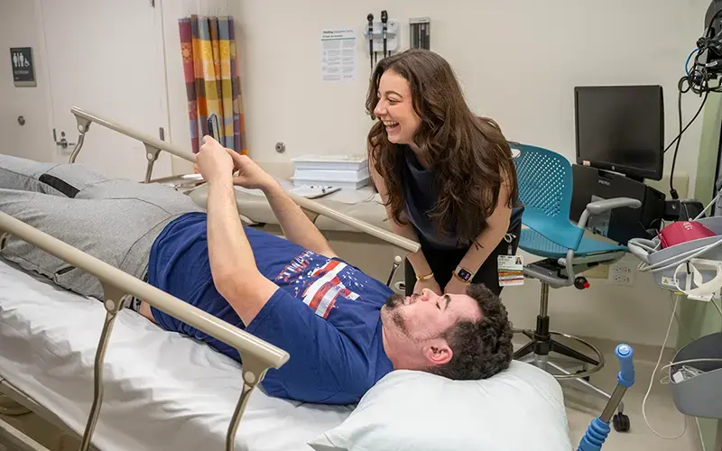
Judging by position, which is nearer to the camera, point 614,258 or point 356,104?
point 614,258

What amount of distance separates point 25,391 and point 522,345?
215cm

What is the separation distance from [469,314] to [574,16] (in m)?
1.93

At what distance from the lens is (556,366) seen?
2.42m

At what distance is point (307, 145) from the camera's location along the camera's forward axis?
129 inches

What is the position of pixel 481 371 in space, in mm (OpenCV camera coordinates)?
(261, 315, 1272)

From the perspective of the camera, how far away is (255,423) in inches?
45.4

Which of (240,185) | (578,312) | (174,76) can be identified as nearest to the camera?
(240,185)

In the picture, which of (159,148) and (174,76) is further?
(174,76)

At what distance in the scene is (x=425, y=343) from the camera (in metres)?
1.29

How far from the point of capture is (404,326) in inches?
52.0

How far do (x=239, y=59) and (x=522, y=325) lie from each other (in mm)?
2111

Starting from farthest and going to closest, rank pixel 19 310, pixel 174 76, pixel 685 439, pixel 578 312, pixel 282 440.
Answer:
pixel 174 76, pixel 578 312, pixel 685 439, pixel 19 310, pixel 282 440

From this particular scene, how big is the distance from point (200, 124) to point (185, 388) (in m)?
2.28

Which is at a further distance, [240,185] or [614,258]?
[614,258]

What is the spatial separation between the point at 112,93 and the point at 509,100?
2.44m

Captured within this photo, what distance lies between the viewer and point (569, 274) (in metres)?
2.18

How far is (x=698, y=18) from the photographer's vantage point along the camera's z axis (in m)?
2.51

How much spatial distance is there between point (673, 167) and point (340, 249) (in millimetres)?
1548

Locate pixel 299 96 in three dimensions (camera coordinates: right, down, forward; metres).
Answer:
(-0.34, -0.71, 3.24)

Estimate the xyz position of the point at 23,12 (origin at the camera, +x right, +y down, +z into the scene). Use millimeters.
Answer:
(-2253, -1427, 3930)

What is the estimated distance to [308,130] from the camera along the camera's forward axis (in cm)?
326

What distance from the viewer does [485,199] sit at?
1605 mm
